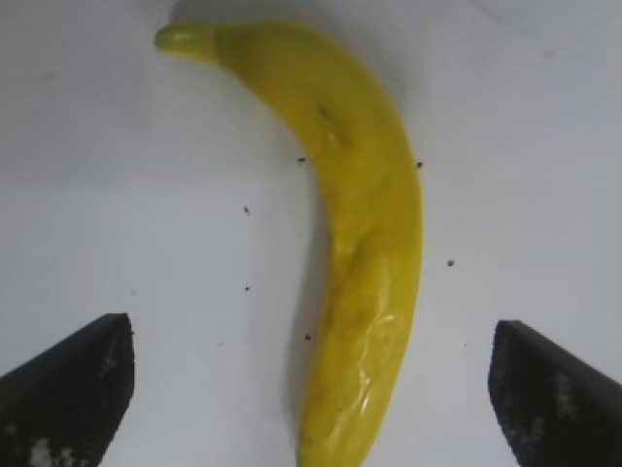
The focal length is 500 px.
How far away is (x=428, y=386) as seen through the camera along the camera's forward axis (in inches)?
8.54

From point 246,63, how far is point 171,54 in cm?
3.9

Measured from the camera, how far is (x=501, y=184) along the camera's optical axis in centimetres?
20.6

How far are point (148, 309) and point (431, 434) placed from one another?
133 millimetres

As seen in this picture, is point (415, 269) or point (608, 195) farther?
point (608, 195)

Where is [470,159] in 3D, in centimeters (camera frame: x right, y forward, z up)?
(6.4, 20.4, 2.6)

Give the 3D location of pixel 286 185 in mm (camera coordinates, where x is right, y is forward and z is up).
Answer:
(-11, 201, 15)

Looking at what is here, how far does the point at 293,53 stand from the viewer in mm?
166

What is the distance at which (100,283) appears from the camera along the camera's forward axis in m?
0.20

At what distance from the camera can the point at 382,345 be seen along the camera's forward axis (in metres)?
0.18

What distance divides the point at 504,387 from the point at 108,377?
0.09 meters

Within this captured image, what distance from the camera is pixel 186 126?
195mm

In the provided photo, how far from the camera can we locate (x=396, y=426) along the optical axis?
0.22m

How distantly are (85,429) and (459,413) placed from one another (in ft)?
0.55

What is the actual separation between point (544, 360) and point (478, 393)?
13.2 cm

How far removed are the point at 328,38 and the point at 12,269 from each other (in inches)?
6.05

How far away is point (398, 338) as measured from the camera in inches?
6.97

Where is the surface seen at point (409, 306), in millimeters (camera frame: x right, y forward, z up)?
(34, 177, -30)

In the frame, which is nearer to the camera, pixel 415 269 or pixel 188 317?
pixel 415 269

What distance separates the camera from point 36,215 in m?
0.20
